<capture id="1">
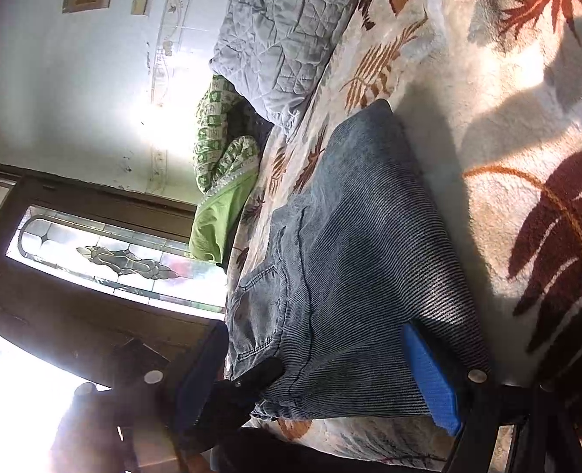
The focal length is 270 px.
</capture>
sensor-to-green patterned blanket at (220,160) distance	0.788 m
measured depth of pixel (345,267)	0.150 m
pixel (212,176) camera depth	0.795 m
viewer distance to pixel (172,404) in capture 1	0.063 m
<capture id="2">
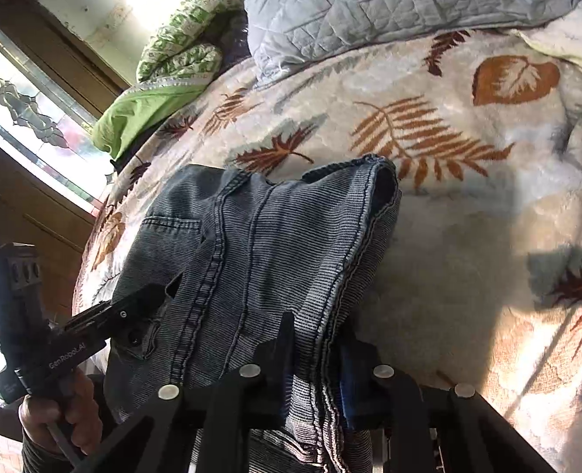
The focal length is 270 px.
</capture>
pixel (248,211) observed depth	0.178 m
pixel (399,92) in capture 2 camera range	0.265 m
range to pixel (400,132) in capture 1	0.148 m
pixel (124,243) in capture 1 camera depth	1.177 m
